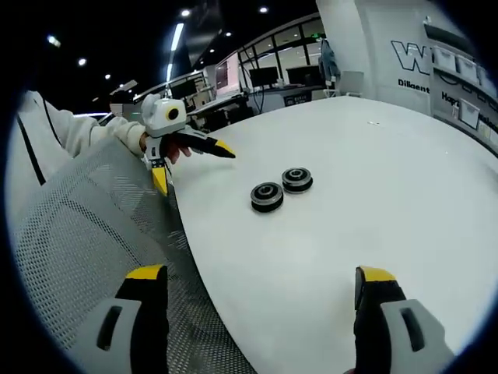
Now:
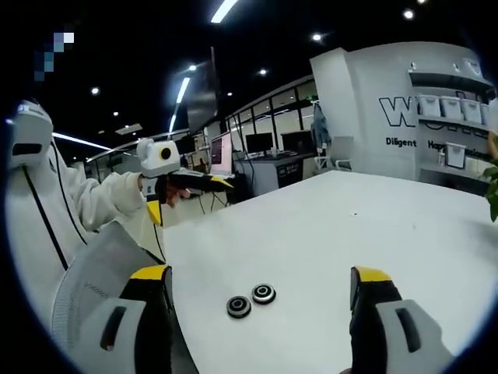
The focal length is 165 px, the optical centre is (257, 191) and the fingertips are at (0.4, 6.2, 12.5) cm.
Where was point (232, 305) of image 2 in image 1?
[258, 193]
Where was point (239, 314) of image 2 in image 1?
[267, 205]
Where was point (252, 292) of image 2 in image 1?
[283, 177]
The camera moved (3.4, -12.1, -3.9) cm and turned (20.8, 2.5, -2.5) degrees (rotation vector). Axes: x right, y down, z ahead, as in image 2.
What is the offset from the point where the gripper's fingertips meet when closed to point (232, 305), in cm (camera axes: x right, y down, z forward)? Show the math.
Match in image 1: (258, 193)
Lens distortion: too large to triangulate
Depth by eye ≈ 23.4 cm
Right of the camera ≈ -4.3 cm
Down from the camera ≈ 19.9 cm
Offset = (right, down, depth) - fingertips = (-4.3, 19.9, 23.4) - (0.4, 6.2, 12.5) = (-4.7, 13.7, 10.9) cm
Between the fingers? no
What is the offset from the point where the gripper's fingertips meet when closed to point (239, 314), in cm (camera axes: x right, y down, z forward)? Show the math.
Match in image 1: (267, 205)
Lens distortion: too large to triangulate
Depth by eye ≈ 21.7 cm
Right of the camera ≈ -2.9 cm
Down from the camera ≈ 20.5 cm
Offset = (right, down, depth) - fingertips = (-2.9, 20.5, 21.7) - (0.4, 6.2, 12.5) = (-3.3, 14.3, 9.2) cm
Between the fingers? no
